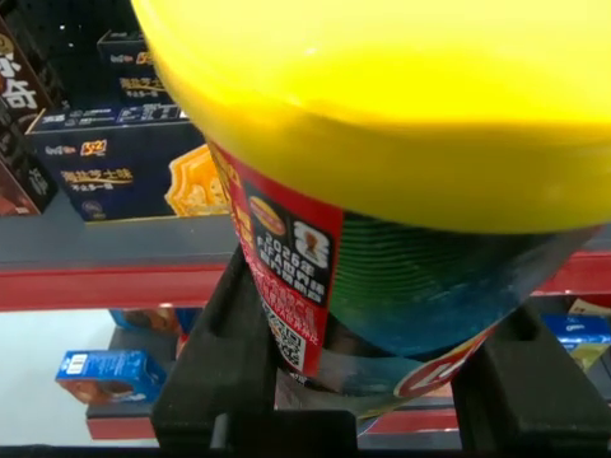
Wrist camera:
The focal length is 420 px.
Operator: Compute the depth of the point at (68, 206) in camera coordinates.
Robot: 0.419 meters
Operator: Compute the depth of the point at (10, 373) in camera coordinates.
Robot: 1.155 meters
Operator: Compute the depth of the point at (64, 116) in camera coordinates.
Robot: 0.338 meters
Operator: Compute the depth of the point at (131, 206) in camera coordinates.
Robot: 0.384 meters
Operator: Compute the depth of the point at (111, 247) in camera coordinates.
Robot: 0.382 meters
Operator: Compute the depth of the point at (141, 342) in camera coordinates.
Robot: 0.759 meters
